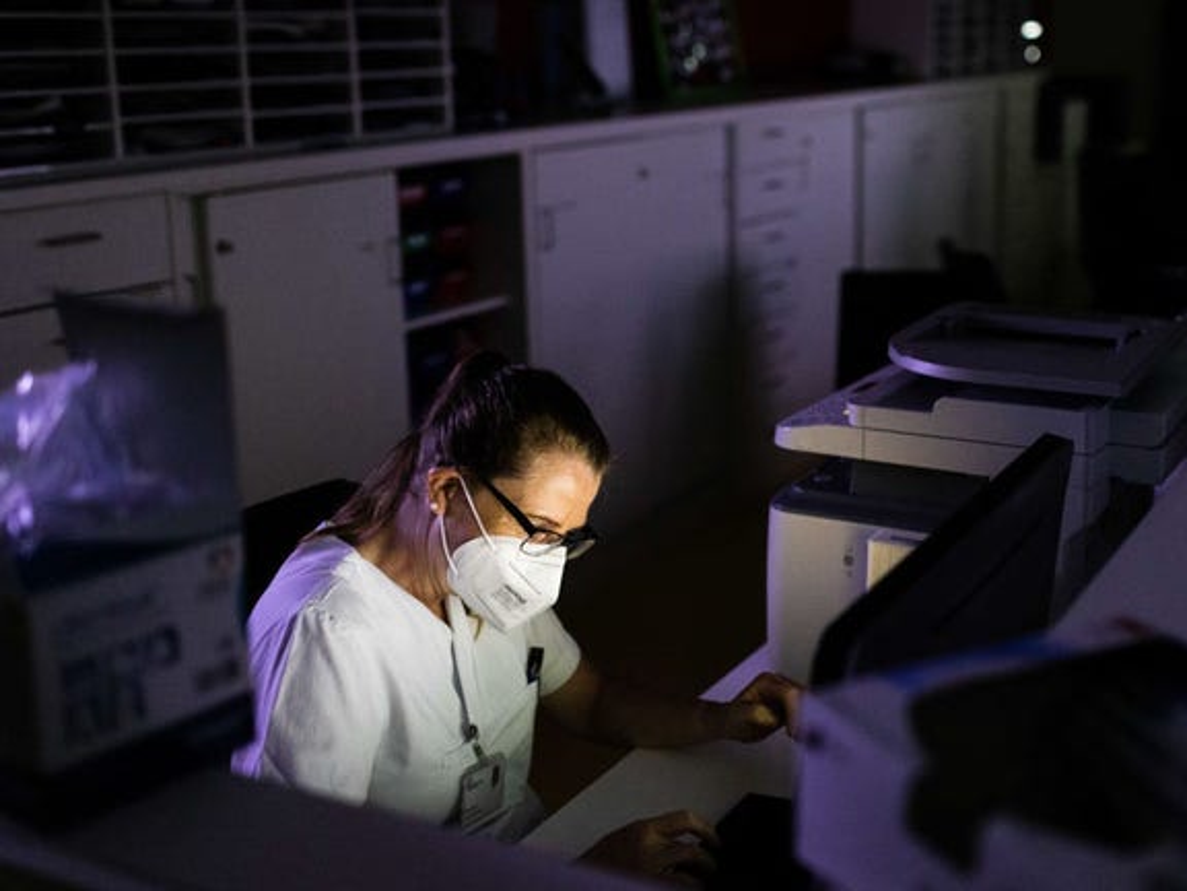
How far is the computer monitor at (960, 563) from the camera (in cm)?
127.3
